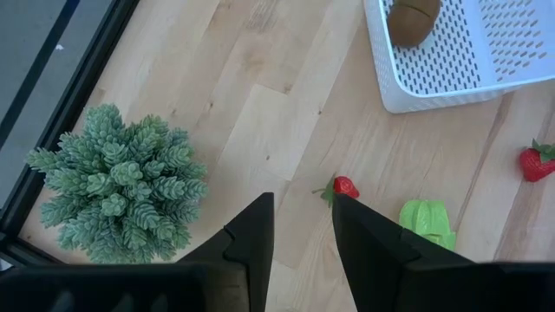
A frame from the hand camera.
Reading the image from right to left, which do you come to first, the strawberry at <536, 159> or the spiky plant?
the strawberry
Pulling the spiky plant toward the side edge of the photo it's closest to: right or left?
left
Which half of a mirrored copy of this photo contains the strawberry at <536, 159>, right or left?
left
